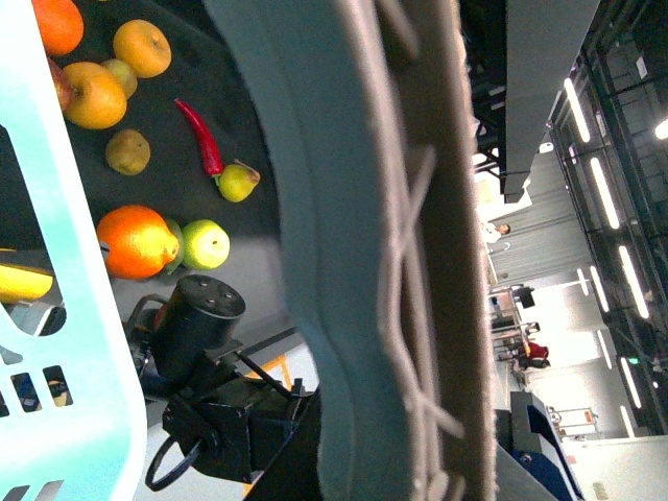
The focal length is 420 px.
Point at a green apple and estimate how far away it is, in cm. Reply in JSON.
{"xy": [206, 242], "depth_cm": 61.2}
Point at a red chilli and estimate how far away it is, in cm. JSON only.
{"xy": [199, 136], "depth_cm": 74.1}
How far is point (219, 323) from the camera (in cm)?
33.2
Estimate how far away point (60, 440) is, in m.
0.20
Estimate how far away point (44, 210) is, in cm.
18.2
